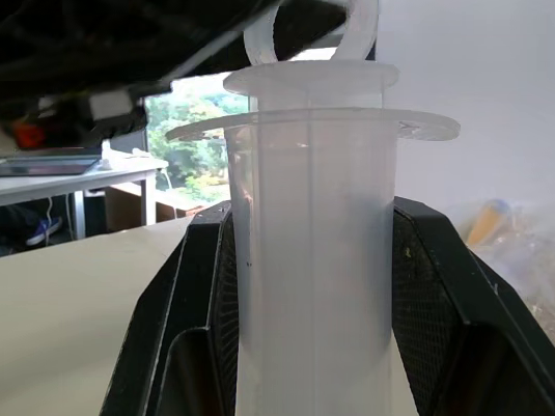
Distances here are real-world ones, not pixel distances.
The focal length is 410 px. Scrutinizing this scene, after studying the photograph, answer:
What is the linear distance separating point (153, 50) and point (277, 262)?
0.05 meters

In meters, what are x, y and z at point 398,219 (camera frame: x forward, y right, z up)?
(0.084, 0.024, -0.002)

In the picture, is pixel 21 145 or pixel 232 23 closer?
pixel 232 23

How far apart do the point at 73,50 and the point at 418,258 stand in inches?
3.04

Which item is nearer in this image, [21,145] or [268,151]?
[268,151]

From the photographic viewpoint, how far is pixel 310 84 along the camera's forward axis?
3.10 inches

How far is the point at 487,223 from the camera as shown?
1.568ft

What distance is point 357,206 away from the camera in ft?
0.26

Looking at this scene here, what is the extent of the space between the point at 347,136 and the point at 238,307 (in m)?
0.04

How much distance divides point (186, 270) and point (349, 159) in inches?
1.41

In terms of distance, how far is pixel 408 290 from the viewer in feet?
0.26

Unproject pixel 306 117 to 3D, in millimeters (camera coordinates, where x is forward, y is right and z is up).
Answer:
(75, 5, 17)

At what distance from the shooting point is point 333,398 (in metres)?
0.09

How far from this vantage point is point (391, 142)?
0.08 metres

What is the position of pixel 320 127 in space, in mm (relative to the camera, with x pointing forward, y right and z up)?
(75, 8, 15)

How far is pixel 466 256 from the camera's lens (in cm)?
6.9

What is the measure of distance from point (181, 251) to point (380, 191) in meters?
0.04

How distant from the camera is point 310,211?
78 millimetres

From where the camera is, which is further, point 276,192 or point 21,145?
point 21,145

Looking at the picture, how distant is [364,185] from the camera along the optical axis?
7.8 cm
